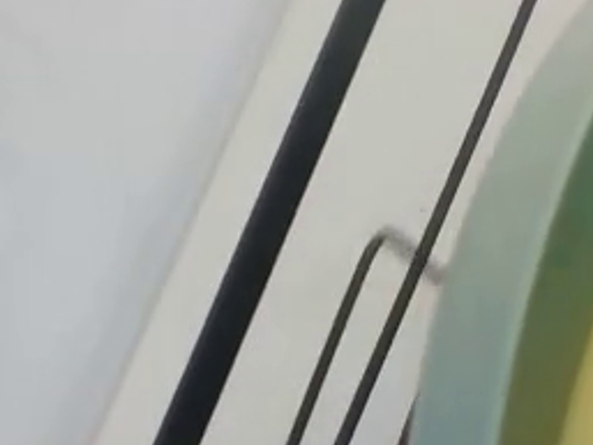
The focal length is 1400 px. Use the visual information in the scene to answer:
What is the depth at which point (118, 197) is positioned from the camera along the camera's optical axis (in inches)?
20.33

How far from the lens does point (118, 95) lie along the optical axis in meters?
0.513

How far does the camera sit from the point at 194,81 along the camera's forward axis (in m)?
0.542

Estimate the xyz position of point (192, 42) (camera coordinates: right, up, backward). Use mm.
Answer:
(-39, 68, -539)

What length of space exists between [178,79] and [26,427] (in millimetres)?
142

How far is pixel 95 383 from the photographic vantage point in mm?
513

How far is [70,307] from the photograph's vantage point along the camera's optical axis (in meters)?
0.503

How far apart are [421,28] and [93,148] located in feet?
0.428

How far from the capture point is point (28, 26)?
481 mm

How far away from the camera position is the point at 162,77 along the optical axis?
529 mm

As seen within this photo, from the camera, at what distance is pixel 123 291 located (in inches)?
20.51

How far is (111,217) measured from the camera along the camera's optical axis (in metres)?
0.514

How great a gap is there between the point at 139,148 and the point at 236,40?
6.6 centimetres

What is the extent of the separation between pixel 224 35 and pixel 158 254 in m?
0.090

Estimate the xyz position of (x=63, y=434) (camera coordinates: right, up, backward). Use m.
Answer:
(-0.083, -0.076, -0.504)

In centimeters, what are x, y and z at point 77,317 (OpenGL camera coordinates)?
(-7.8, -3.4, -50.5)
